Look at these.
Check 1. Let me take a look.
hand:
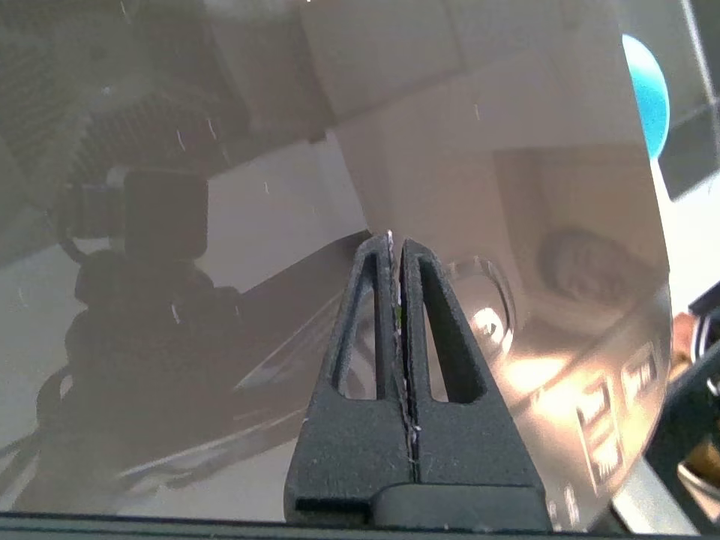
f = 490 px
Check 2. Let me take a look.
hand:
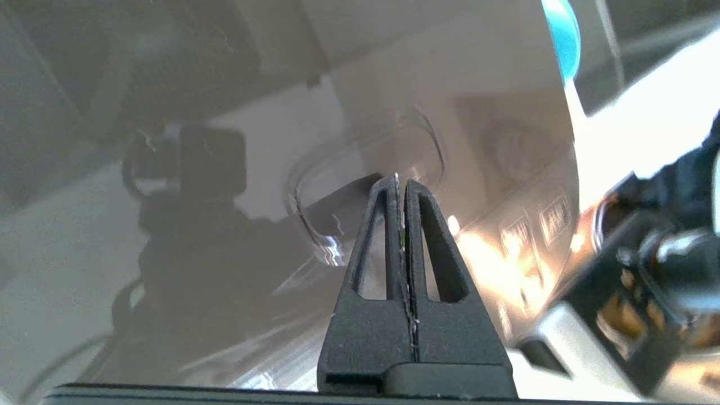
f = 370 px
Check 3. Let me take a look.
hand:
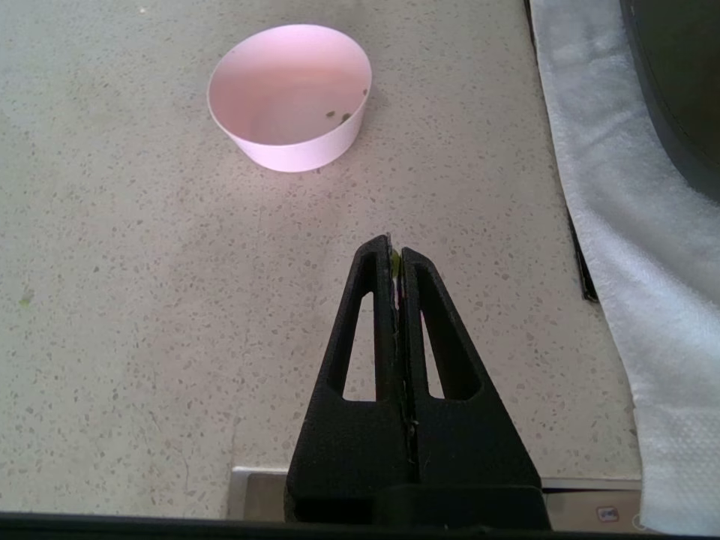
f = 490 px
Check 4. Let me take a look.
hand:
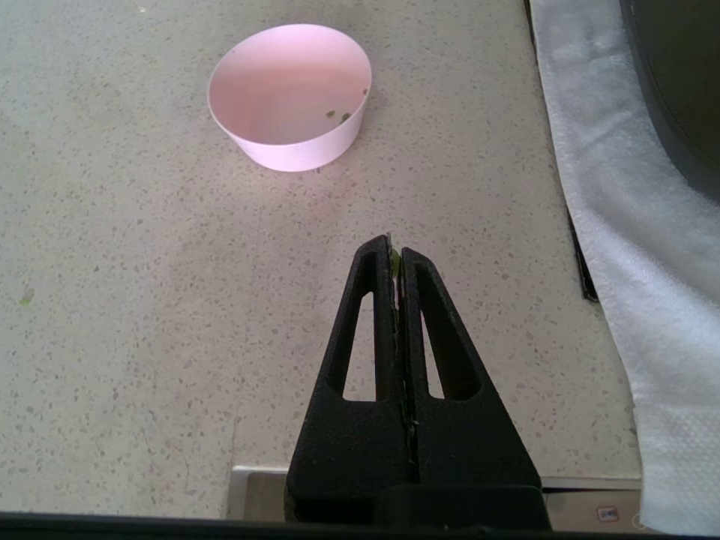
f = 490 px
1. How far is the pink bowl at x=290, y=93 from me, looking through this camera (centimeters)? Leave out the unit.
38.4
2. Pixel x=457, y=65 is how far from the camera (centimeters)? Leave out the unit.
40.3
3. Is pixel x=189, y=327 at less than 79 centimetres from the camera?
Yes.
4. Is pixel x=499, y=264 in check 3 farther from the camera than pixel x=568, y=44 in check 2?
No.
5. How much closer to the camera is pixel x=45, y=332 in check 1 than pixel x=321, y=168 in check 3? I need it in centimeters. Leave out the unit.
22.3
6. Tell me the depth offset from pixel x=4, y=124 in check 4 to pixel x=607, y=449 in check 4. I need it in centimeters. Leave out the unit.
-13.0
